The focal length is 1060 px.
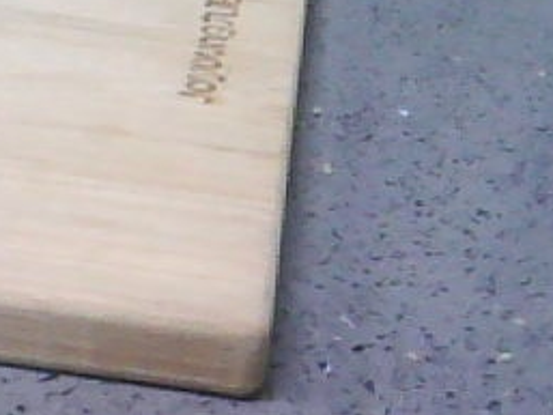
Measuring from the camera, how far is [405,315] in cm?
22.5

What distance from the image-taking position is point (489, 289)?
0.777 ft

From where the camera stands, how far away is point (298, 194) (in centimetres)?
26.1

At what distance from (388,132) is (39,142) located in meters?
0.10

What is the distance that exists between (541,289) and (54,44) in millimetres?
136

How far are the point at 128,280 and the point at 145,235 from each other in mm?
15

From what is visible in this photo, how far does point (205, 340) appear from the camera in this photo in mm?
190

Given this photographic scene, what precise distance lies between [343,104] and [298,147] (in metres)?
0.03

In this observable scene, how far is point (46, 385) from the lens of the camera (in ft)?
0.63

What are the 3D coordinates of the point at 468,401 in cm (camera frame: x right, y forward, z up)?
(3.6, 20.4, -3.7)

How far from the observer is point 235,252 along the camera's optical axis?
209mm

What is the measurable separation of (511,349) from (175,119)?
0.09 meters

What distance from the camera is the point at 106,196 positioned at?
22.0cm

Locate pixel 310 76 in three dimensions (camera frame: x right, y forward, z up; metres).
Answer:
(0.010, 0.319, 0.039)

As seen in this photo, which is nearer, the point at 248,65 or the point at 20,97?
the point at 20,97

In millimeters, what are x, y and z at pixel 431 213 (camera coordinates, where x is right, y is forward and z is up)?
(37, 261, -2)

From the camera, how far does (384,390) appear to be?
0.667ft

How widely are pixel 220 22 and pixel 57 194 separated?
102mm

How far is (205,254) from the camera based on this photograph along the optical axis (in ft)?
0.68
